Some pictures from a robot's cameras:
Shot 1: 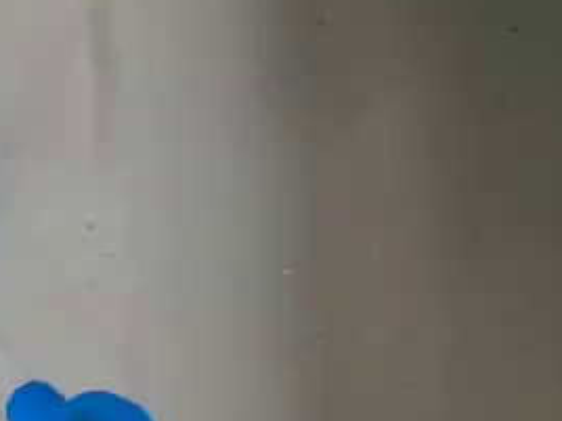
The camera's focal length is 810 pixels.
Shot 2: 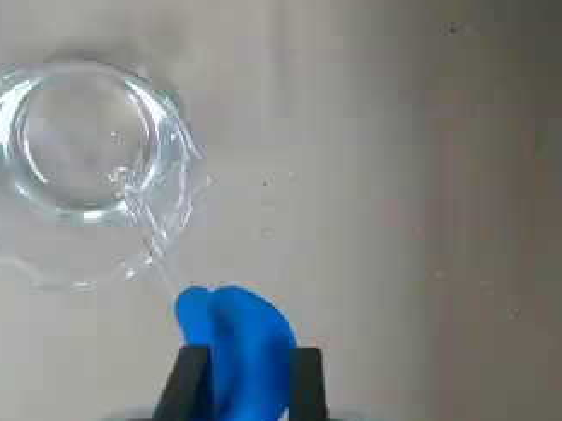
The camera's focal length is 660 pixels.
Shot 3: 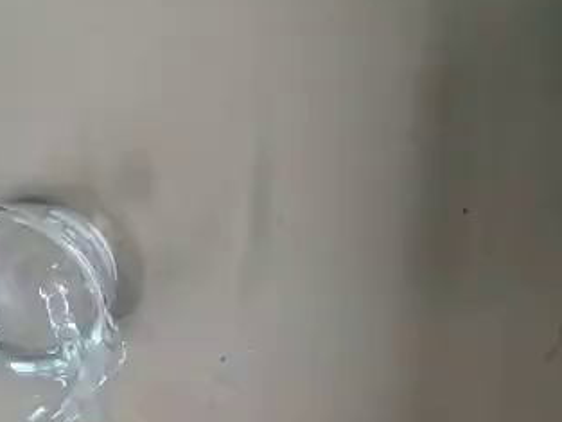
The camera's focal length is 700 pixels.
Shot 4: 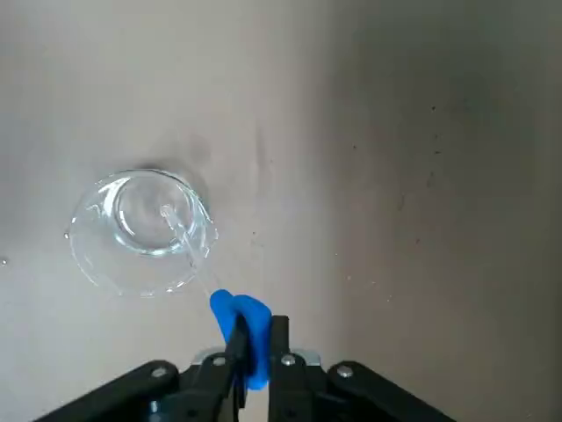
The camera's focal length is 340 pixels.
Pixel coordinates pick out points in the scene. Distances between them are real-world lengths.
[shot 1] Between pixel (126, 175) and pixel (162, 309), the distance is 7.2cm.
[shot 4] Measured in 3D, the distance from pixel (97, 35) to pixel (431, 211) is 42.8cm.
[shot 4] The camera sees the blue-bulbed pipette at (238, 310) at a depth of 15.1cm.
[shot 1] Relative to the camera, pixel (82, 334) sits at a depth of 39.7cm.
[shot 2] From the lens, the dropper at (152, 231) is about 39.2cm away.
